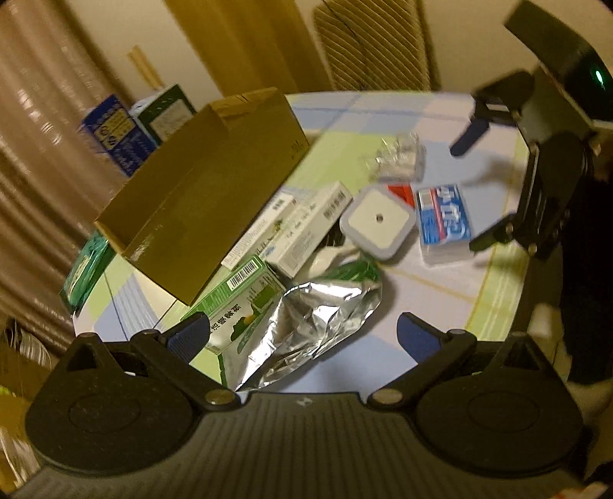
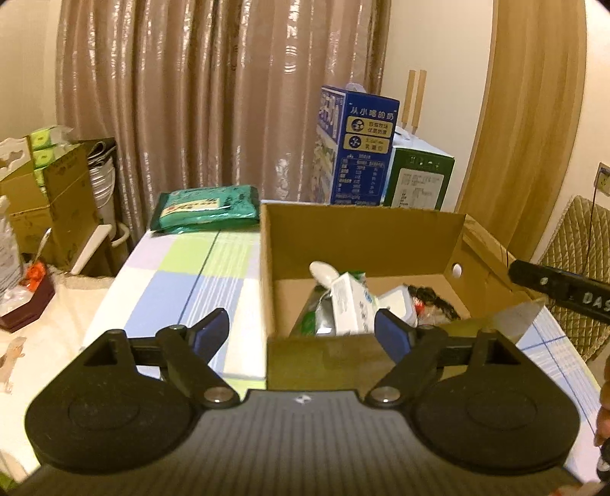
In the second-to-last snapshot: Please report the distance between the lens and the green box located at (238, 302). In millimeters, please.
296
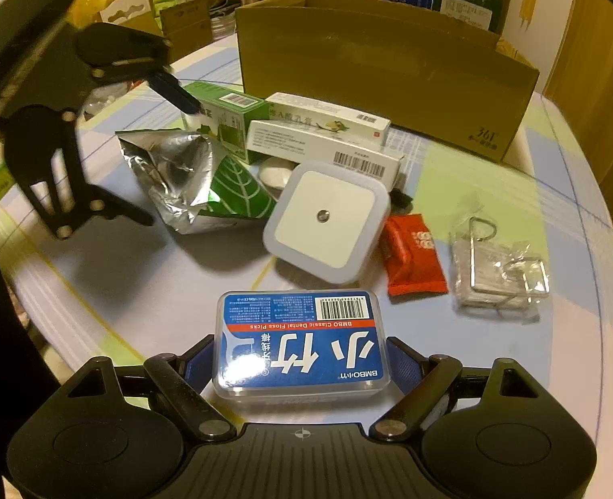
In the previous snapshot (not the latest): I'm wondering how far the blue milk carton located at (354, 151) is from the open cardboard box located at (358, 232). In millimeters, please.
136
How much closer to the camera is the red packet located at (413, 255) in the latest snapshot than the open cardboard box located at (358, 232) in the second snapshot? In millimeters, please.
207
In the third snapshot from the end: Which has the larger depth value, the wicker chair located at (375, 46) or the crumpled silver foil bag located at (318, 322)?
wicker chair
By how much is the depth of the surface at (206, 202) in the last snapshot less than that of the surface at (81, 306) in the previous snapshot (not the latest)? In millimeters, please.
432
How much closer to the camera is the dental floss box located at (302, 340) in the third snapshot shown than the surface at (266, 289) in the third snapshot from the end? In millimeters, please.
191
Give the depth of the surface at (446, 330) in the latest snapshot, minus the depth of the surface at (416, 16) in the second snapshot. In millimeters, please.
-595
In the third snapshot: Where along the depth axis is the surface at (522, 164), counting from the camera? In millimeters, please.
297
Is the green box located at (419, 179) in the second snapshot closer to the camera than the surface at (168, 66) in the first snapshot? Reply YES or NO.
YES.
